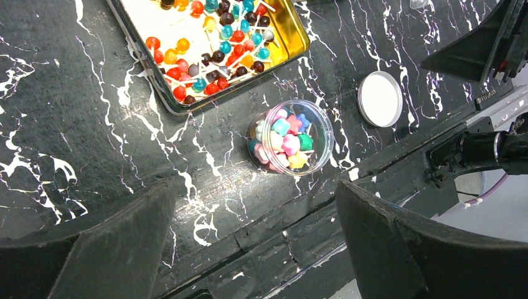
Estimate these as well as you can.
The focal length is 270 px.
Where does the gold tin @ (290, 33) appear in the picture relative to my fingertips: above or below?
above
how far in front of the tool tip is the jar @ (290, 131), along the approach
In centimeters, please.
approx. 13.8 centimeters
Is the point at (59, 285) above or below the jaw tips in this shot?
below
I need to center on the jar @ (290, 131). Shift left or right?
right
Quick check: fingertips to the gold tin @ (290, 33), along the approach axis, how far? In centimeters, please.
approx. 23.0 centimeters
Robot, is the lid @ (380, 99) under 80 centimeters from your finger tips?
yes
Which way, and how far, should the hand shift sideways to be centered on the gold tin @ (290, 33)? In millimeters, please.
right: 40 millimeters
